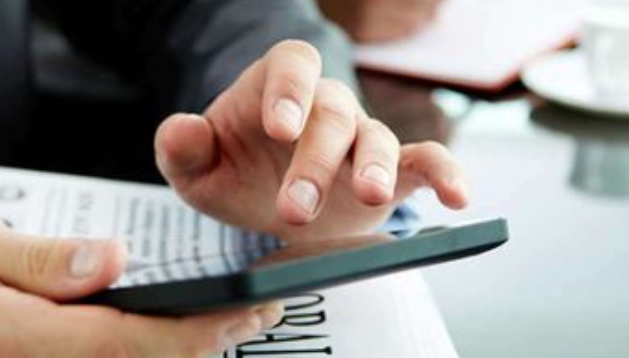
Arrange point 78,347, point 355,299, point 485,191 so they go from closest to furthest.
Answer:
1. point 78,347
2. point 355,299
3. point 485,191

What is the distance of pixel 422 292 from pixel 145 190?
23 centimetres

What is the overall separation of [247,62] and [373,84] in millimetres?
155

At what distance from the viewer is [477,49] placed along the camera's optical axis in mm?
1237

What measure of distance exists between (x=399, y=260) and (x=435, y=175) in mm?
214

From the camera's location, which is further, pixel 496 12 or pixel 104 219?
pixel 496 12

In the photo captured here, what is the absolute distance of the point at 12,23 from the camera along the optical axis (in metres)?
1.23

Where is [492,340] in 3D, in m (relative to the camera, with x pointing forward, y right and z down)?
(0.74, 0.10, 0.09)

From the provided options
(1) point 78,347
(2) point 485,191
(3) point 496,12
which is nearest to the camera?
(1) point 78,347

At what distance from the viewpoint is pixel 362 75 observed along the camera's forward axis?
1.21 metres

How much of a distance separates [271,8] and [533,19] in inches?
11.9

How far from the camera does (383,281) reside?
2.46 feet

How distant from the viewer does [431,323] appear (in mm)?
708

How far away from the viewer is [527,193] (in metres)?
0.95

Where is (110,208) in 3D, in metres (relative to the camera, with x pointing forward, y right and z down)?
(0.85, -0.13, 0.02)

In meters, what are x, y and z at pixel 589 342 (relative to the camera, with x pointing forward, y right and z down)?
(0.74, 0.15, 0.09)

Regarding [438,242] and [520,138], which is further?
[520,138]

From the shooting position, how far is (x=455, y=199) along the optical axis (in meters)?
0.74

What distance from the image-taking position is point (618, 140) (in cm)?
107

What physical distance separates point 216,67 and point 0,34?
0.24 m

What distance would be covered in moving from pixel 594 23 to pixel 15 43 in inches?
20.0

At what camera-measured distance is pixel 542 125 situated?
3.59ft

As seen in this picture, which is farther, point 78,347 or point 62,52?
point 62,52
